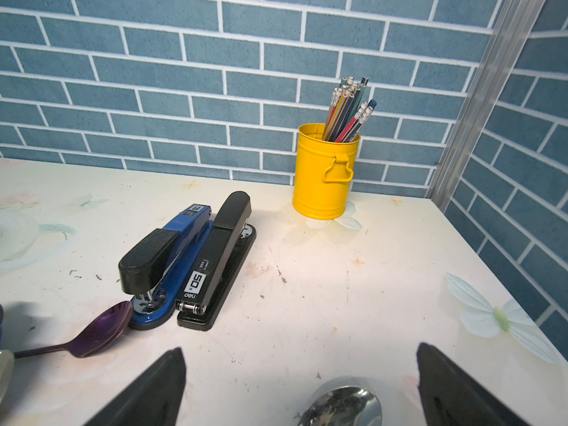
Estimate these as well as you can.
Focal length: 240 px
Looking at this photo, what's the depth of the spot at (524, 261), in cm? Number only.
31.3
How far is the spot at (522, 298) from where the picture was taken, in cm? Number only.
30.8
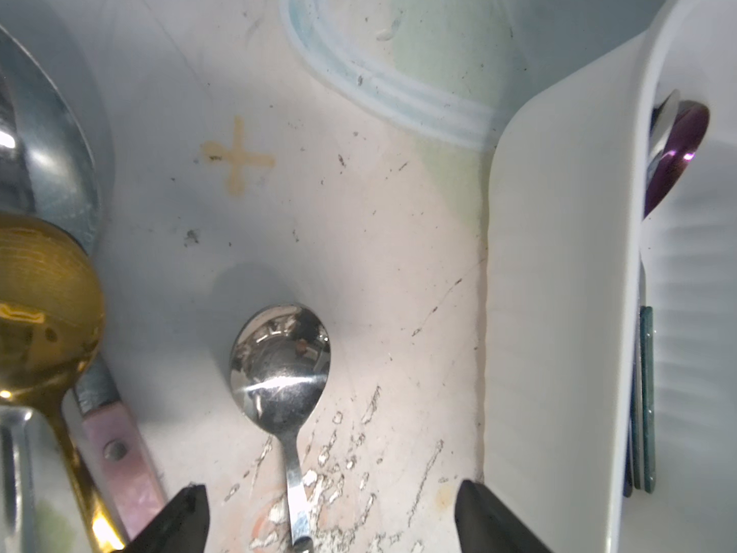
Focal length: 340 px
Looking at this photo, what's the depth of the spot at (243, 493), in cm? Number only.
12.2
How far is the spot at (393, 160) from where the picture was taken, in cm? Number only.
14.1
